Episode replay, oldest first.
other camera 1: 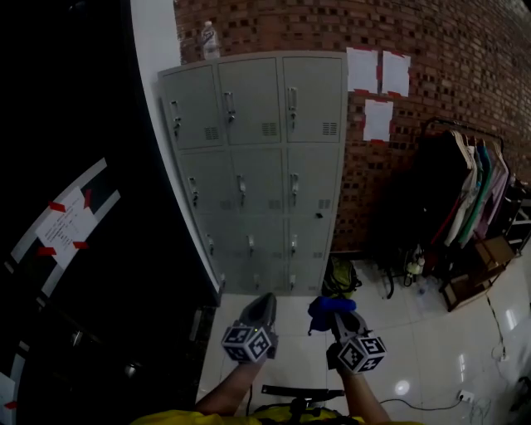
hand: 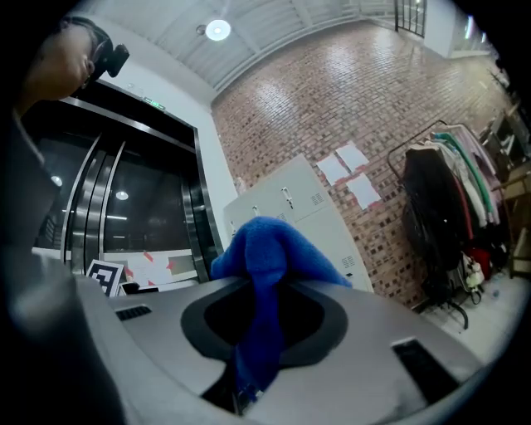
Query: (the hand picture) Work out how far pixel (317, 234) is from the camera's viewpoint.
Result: 76.5 centimetres
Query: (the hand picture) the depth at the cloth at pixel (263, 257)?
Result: 8.5 centimetres
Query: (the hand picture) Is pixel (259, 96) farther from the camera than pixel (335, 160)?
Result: yes
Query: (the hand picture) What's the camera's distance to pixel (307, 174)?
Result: 84.3 centimetres
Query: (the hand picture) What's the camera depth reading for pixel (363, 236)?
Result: 93.4 centimetres
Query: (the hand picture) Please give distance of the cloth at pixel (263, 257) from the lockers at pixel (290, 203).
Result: 81.9 centimetres
